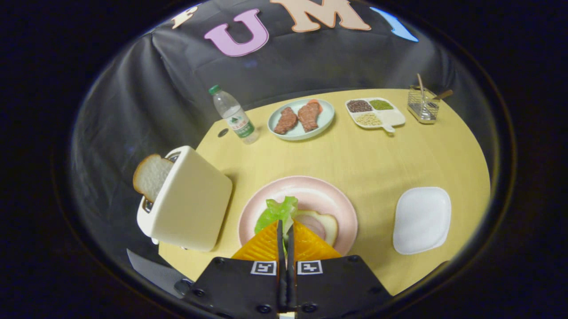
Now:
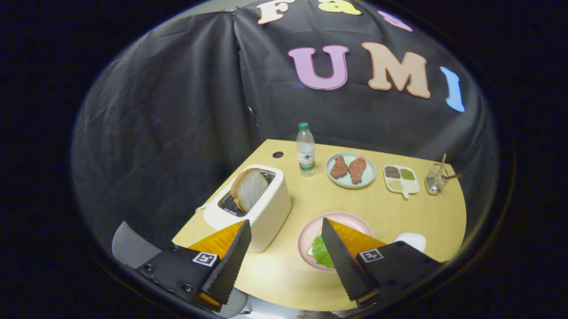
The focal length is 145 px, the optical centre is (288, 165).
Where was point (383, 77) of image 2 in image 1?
[305, 19]
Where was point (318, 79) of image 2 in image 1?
[241, 46]
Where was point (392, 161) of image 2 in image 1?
[355, 95]
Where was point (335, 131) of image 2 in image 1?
[279, 88]
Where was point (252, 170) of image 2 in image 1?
[150, 157]
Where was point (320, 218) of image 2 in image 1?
[265, 192]
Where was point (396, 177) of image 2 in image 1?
[365, 110]
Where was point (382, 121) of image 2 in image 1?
[327, 60]
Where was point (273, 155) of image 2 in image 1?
[219, 134]
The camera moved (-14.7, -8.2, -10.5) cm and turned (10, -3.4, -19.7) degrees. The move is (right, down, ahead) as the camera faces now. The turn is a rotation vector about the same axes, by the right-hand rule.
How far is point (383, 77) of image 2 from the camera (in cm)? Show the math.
In image 1: (305, 19)
Lens distortion: too large to triangulate
Estimated depth ~ 45.9 cm
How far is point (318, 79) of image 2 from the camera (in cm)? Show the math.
In image 1: (241, 46)
Lens distortion: too large to triangulate
Estimated depth ~ 61.9 cm
